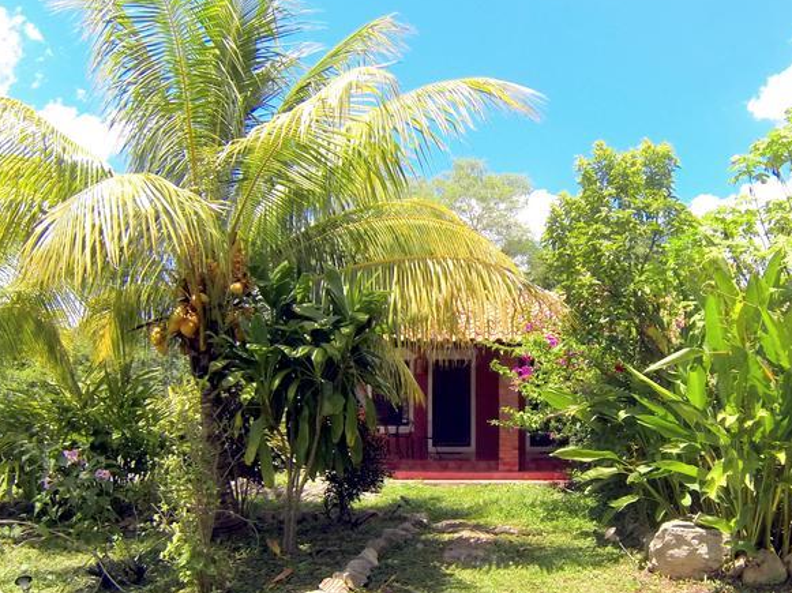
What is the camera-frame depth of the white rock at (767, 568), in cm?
590.2
